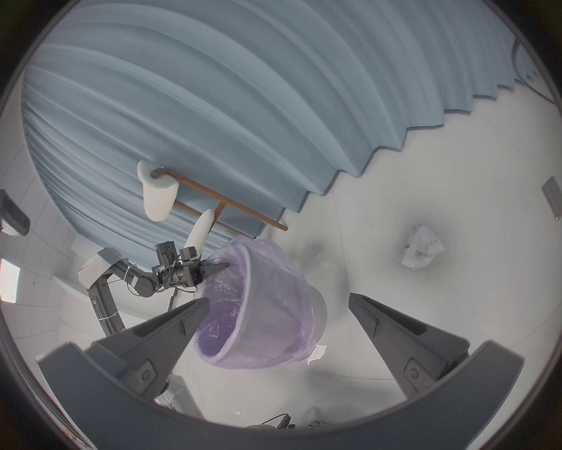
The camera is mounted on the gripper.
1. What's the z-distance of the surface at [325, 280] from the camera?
54 centimeters
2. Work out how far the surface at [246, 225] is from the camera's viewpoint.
101 centimeters
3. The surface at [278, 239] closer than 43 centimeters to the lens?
no
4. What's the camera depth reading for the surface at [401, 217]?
42 centimeters
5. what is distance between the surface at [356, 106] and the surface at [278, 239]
75 centimeters
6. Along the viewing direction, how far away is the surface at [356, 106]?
43 centimeters
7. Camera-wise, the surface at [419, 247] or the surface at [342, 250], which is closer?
the surface at [419, 247]
